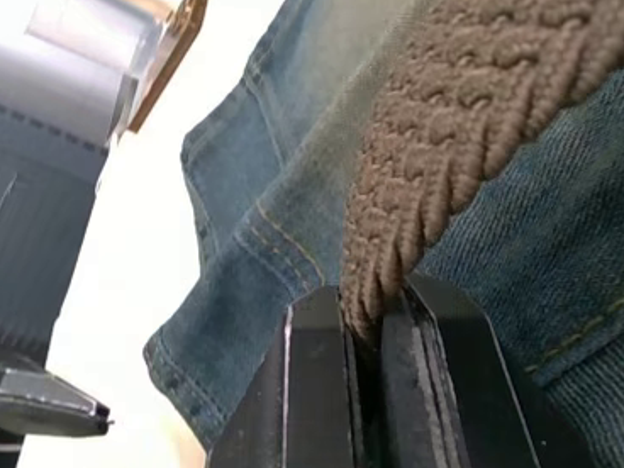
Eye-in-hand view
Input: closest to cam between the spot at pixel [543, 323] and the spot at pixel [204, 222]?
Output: The spot at pixel [543, 323].
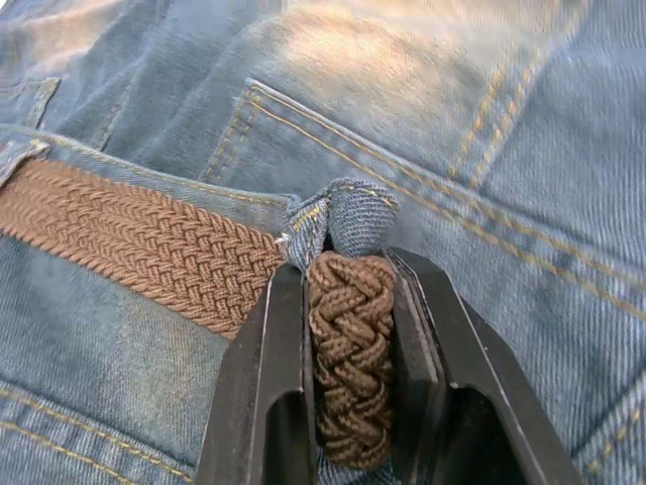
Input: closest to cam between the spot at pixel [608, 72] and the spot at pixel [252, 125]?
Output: The spot at pixel [608, 72].
